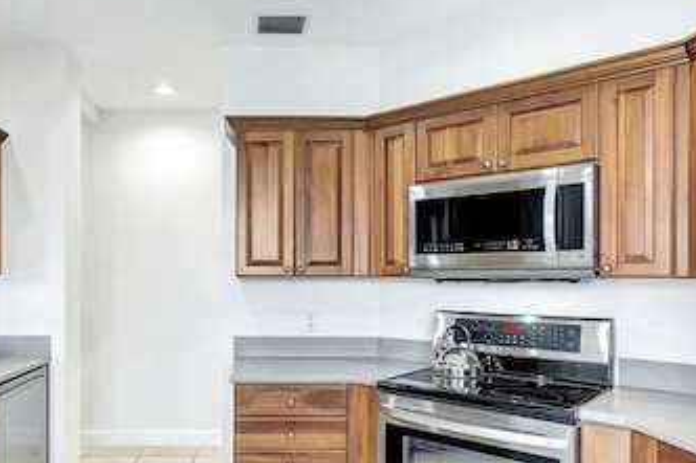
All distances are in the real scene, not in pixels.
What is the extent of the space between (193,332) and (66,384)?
1450 millimetres

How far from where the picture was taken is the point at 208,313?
462cm

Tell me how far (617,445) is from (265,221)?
187cm

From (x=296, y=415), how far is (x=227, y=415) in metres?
0.75

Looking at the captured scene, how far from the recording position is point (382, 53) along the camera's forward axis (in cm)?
364

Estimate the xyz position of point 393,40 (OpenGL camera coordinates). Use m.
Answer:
(0.23, 1.10, -3.57)

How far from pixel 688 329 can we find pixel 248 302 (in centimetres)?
213

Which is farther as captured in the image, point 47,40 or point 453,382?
point 47,40

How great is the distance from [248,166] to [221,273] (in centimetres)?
70

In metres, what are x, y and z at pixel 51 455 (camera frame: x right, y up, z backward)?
(-1.80, -1.37, -3.13)

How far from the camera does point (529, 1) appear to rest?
10.5 ft

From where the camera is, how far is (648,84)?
8.44 feet

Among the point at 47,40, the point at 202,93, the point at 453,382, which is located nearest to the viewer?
the point at 453,382

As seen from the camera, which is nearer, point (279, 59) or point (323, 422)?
point (323, 422)

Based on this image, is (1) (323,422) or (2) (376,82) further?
(2) (376,82)

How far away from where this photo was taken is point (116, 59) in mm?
3581

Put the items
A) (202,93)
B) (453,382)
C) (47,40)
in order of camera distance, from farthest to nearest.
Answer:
1. (202,93)
2. (47,40)
3. (453,382)

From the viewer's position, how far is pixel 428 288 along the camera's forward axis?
3.36 meters

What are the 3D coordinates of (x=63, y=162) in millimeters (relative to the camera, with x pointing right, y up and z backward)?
(-1737, 425, -3290)

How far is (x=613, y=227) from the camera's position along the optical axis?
102 inches

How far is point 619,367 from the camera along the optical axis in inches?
111

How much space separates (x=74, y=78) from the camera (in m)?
3.53

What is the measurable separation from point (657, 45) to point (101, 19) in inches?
105
